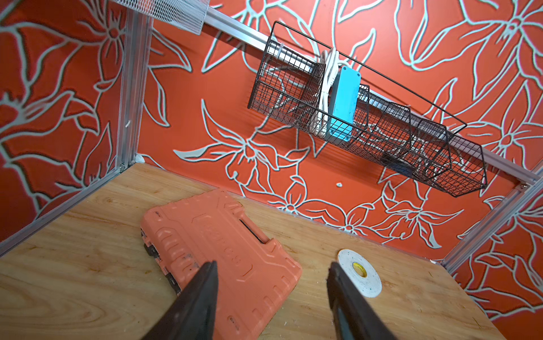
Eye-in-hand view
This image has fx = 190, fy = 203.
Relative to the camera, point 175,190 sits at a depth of 19.6 inches.
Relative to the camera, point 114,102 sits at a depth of 17.4 inches.
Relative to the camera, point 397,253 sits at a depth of 26.7 inches.
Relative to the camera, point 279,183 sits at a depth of 24.1 inches.
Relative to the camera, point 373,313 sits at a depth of 2.6 inches.
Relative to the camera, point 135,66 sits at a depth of 17.4 inches.
